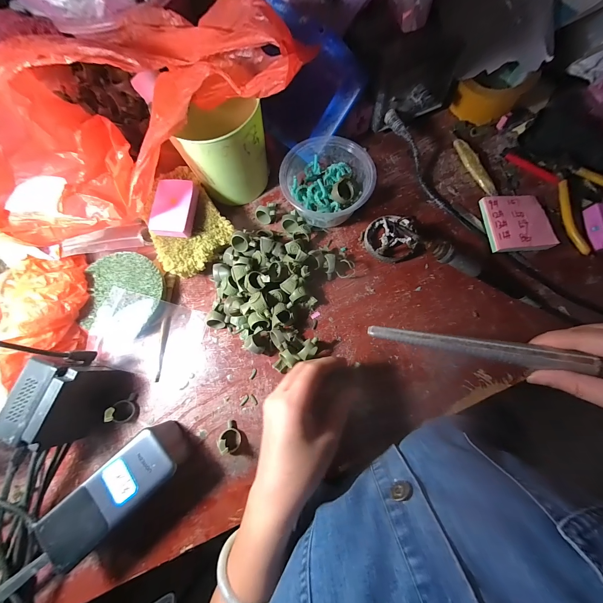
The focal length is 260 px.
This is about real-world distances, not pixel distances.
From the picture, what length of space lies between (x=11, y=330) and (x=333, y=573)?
377 millimetres

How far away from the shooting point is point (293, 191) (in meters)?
0.344

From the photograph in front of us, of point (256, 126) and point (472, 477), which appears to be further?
point (256, 126)

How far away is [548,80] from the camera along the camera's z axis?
40.9cm

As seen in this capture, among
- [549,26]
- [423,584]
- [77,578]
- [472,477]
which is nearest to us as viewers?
[423,584]

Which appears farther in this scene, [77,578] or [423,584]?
[77,578]

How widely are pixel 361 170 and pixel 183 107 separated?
0.686ft

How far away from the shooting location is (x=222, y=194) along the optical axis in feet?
1.163

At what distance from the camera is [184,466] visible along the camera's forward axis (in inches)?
11.60

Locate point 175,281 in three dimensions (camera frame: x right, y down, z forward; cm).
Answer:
(-16.8, -2.7, 35.1)

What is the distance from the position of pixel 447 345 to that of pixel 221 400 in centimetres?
25.6

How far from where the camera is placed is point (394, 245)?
355mm

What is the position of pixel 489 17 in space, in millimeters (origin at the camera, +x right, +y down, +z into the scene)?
(257, -389, 361)

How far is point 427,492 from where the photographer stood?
19.6 cm

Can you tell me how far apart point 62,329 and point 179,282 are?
135 mm

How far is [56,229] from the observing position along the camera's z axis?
28.5 cm

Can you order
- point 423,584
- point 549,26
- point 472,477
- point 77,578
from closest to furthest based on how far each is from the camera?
1. point 423,584
2. point 472,477
3. point 77,578
4. point 549,26

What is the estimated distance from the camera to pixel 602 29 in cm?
36.1

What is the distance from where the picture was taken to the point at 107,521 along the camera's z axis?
239 millimetres

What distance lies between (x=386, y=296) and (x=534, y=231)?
0.205 metres

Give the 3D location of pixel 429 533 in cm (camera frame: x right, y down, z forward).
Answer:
(8.3, 15.1, 17.2)

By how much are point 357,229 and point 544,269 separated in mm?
243

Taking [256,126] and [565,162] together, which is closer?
[256,126]
